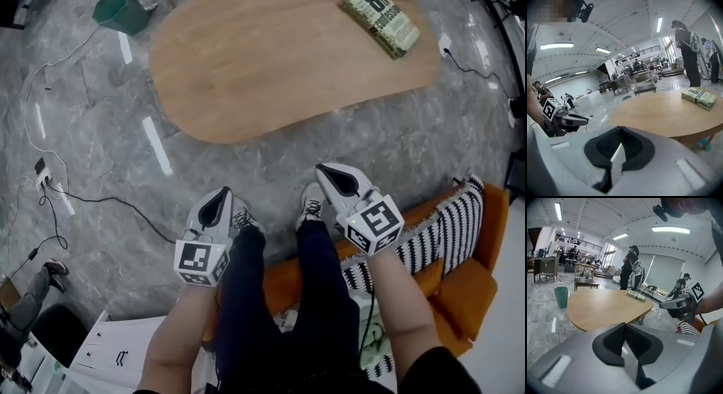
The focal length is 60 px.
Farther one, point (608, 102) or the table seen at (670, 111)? point (608, 102)
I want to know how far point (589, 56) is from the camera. about 289 centimetres
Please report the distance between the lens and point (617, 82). about 278 centimetres
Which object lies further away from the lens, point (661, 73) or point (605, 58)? point (605, 58)
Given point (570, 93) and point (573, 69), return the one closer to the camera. point (573, 69)
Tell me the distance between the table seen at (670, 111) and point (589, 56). about 460 centimetres
